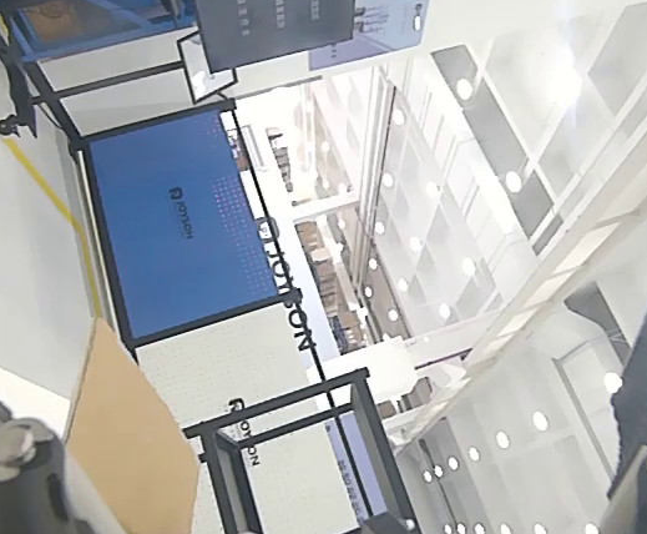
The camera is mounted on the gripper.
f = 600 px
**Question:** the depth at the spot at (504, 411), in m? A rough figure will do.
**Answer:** That's 6.0 m.

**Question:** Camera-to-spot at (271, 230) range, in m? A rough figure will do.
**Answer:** Roughly 3.7 m from the viewpoint.

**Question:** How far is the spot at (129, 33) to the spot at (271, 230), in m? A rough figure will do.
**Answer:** Roughly 1.3 m.

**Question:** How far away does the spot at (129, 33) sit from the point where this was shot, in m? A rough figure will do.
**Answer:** Roughly 3.2 m.

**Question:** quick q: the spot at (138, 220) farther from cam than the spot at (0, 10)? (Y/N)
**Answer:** Y

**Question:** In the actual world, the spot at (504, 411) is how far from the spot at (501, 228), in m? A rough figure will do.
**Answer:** Around 2.0 m.

